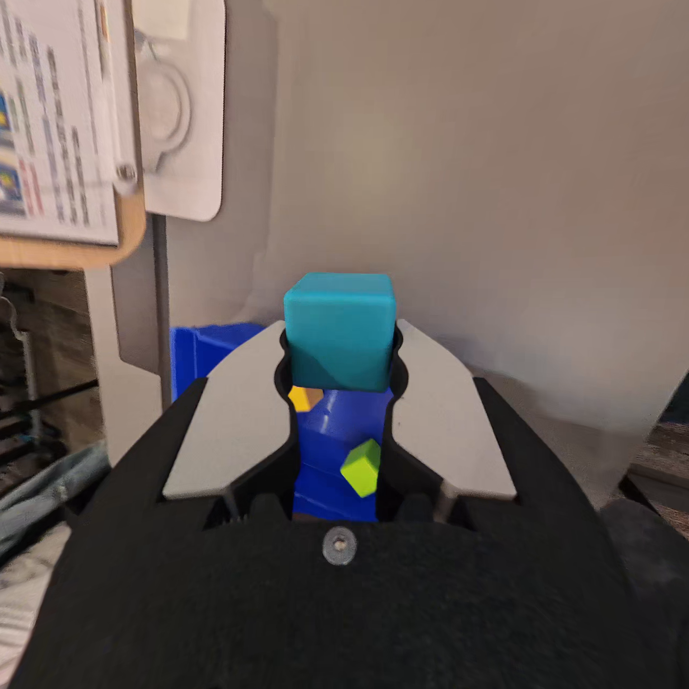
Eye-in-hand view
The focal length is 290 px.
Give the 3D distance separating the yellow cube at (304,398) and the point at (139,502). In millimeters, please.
272
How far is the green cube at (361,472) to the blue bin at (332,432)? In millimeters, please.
70
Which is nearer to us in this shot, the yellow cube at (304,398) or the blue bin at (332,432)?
yellow cube
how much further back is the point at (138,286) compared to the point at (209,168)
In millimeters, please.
96
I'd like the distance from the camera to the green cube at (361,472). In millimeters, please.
329
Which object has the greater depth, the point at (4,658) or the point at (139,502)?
point at (4,658)
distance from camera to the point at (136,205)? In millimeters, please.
247
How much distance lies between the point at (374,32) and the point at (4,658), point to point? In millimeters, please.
1306
